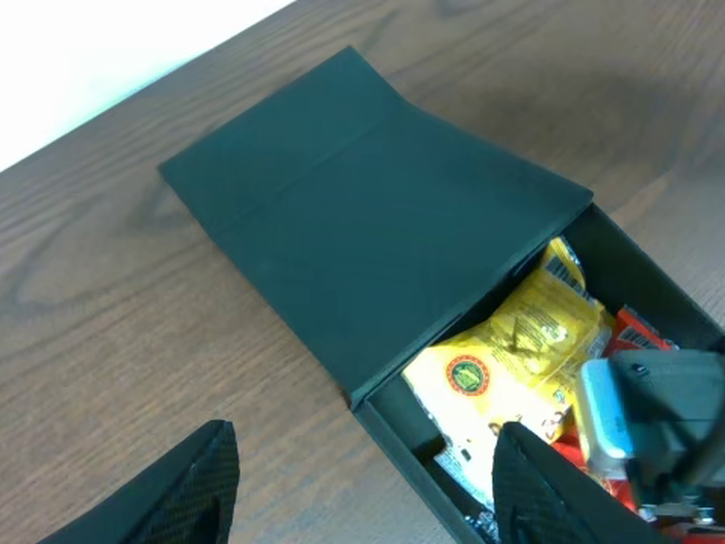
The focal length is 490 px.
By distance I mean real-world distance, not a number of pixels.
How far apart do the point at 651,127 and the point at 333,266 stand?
32.3cm

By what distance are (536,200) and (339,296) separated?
0.14 meters

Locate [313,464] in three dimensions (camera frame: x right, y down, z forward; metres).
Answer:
(-0.033, 0.129, 0.329)

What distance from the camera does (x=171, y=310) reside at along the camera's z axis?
356mm

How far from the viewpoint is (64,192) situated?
1.247ft

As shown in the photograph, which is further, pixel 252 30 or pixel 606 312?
pixel 252 30

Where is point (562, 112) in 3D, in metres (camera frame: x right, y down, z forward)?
(0.177, -0.141, 0.433)

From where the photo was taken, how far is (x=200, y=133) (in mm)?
404

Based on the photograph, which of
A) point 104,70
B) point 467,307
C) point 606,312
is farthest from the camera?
point 104,70

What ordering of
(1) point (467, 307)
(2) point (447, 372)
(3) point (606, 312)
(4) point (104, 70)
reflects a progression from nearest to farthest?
(1) point (467, 307) → (2) point (447, 372) → (3) point (606, 312) → (4) point (104, 70)

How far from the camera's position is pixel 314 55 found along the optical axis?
43.7 cm

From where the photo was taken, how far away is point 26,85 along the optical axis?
36.3cm

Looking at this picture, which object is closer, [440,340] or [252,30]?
[440,340]

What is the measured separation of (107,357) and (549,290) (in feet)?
1.01

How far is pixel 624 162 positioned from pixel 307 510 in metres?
0.38

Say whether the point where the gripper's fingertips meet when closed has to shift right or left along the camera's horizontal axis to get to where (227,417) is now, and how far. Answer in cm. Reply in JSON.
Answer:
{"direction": "left", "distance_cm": 9.1}

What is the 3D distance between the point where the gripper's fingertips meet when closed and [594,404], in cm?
12.6

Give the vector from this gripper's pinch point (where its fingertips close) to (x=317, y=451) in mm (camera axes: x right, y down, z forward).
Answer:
(-29, 87, 236)

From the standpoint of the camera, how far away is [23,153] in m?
0.39

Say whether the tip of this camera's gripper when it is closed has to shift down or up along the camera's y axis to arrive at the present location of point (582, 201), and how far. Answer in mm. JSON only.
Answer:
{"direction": "up", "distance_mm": 78}

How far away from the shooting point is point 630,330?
323mm

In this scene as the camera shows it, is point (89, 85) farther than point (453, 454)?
Yes

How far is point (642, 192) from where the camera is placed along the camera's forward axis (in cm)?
41.2

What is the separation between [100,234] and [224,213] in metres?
0.09

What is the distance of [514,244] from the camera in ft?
0.99

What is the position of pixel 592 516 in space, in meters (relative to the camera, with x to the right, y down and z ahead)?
(0.028, 0.030, 0.060)

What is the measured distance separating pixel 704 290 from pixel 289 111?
14.48 inches
